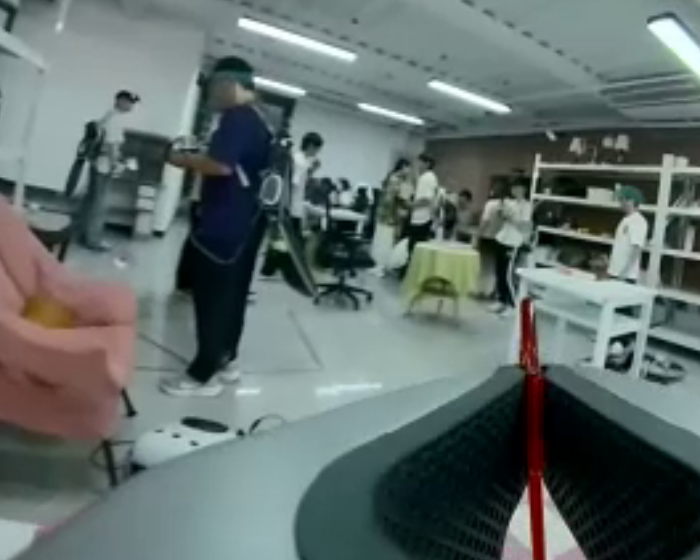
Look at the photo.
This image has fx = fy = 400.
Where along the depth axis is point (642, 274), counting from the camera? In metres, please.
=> 3.31 m.
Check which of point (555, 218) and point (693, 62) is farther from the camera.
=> Point (555, 218).
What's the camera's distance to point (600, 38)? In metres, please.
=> 2.62 m.
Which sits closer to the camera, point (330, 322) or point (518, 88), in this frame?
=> Point (330, 322).
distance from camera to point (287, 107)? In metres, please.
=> 5.63 m.
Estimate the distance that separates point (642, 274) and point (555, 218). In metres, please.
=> 1.62 m.
